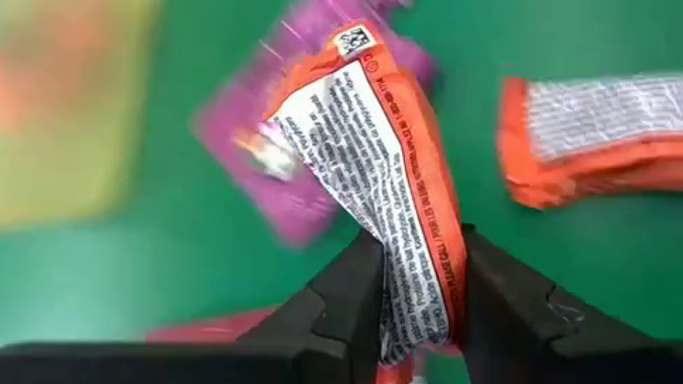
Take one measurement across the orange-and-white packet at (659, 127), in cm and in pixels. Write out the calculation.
Physical size ≈ 3.2 cm
Edge pixels: (657, 75), (663, 190)
Size in the image = √((663 - 657)² + (190 - 75)²) = 115 px
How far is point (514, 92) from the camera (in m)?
0.144
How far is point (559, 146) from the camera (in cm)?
13.2
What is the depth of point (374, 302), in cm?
6.9
